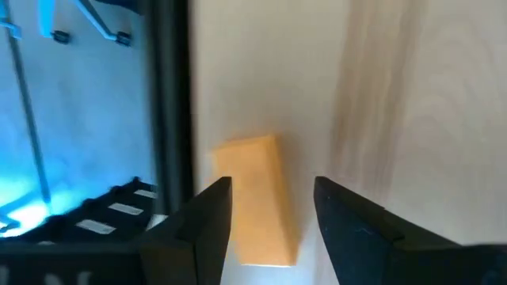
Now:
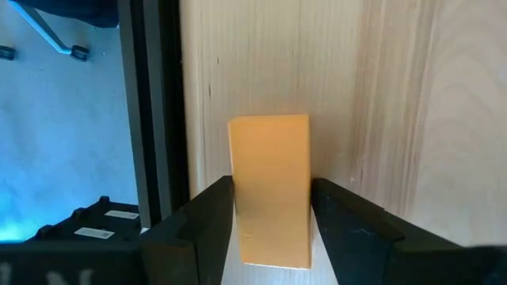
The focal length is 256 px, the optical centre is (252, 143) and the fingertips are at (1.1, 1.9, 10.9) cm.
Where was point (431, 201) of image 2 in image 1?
[402, 190]
